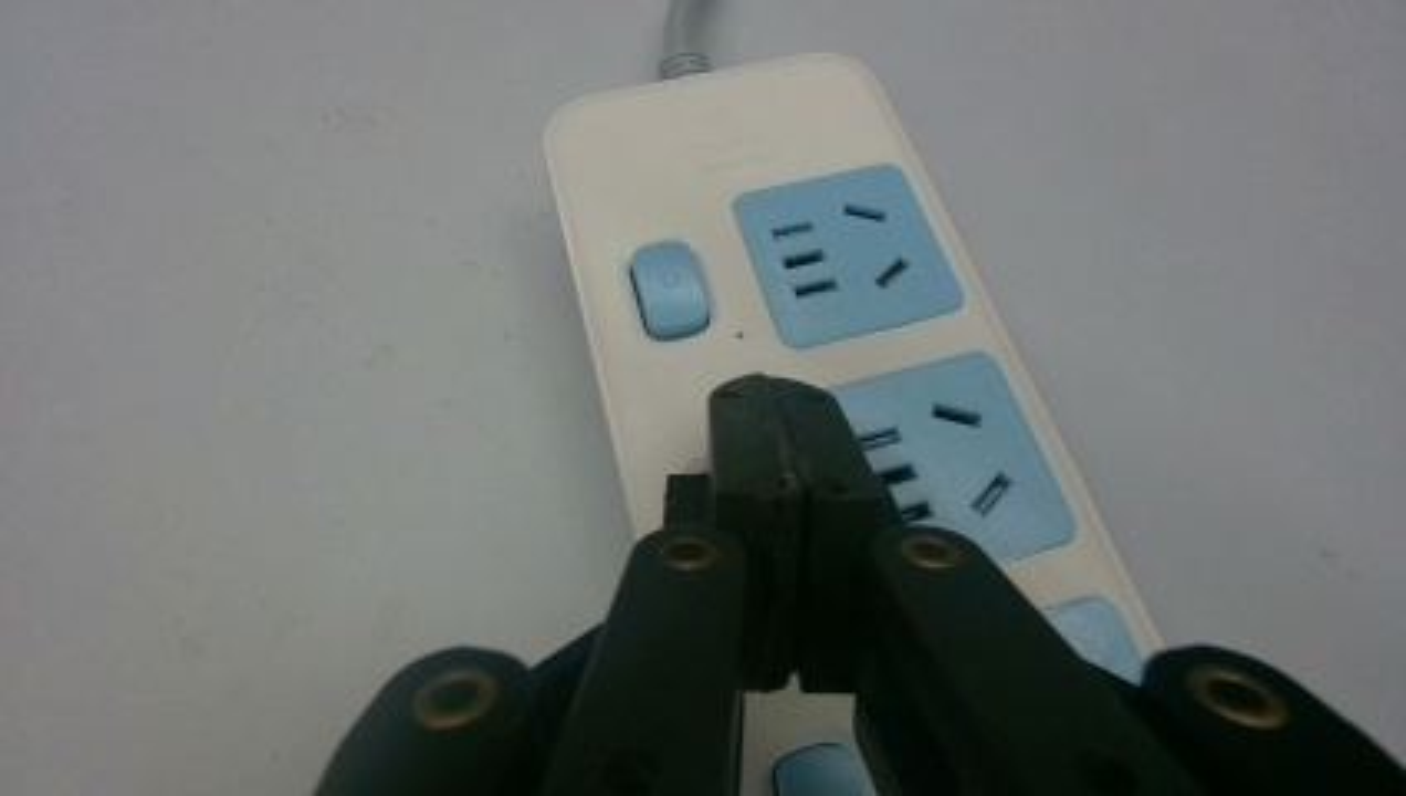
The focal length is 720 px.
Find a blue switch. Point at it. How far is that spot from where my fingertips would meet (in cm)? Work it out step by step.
Where the fingertips would meet: at (758, 439), depth ≈ 11.2 cm
Blue switch: at (671, 296), depth ≈ 12.4 cm
Forward = object depth − fingertip depth = 12.4 − 11.2 = 1.2 cm
Right of the fingertips ≈ -1.4 cm
Down from the fingertips ≈ -2.4 cm
Distance = √(forward² + right² + down²) = √(1.2² + (-1.4)² + (-2.4)²) = 3.0 cm
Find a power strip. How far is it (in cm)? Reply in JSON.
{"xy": [767, 257], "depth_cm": 13.0}
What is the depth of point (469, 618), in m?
0.132
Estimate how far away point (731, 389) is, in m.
0.098
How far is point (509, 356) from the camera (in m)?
0.154
